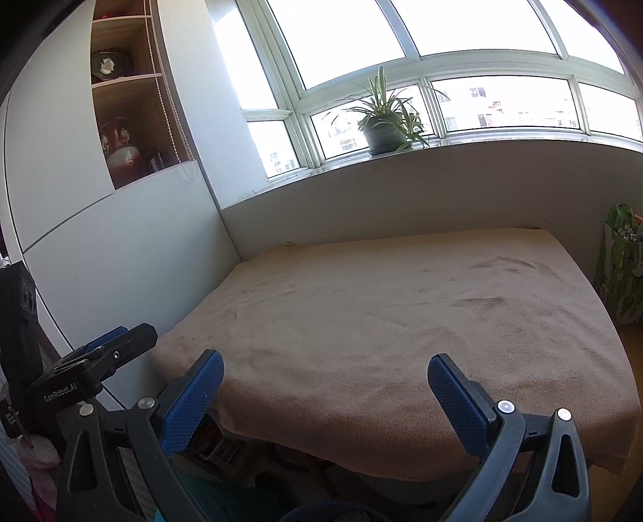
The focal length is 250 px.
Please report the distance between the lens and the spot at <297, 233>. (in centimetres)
About 71.3 cm from the camera.
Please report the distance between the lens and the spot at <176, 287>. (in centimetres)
About 65.3 cm from the camera.
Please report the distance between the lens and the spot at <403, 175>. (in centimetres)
About 50.1 cm from the camera.
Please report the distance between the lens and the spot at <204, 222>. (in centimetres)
About 74.7 cm from the camera.
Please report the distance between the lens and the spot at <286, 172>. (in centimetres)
About 124.0 cm from the camera.
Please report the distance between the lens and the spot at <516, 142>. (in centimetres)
About 35.1 cm from the camera.
